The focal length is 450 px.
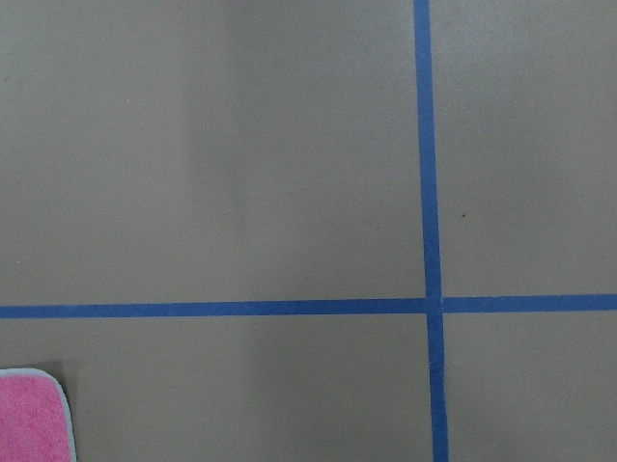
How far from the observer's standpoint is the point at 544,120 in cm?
27.6

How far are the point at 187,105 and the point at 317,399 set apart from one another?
0.228 m

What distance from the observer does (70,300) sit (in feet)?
1.125

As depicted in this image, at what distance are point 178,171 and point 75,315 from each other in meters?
0.139

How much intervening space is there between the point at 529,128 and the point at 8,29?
1.307ft

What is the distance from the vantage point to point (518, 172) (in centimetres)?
28.0

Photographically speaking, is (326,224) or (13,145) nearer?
(326,224)

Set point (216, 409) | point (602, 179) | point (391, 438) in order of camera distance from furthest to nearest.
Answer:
point (216, 409) → point (391, 438) → point (602, 179)

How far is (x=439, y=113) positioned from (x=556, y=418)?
20.6cm

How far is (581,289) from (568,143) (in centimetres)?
9.1

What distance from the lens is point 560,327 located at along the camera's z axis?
27.6 cm

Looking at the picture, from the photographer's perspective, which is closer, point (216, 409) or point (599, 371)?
point (599, 371)

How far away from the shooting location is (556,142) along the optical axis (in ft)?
0.903

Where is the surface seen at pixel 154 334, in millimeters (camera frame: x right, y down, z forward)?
(-113, 76, 329)

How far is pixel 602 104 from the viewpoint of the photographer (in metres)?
0.270

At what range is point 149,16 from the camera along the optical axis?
1.078 ft

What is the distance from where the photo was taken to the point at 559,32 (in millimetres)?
274

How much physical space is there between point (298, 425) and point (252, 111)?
222mm

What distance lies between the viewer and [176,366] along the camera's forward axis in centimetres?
32.6

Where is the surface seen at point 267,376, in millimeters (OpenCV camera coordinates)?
(-28, 102, 313)

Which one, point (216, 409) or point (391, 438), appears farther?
point (216, 409)

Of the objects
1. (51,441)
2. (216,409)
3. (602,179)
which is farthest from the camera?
(51,441)

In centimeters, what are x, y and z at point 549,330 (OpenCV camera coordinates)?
(15.0, 6.2, 27.7)
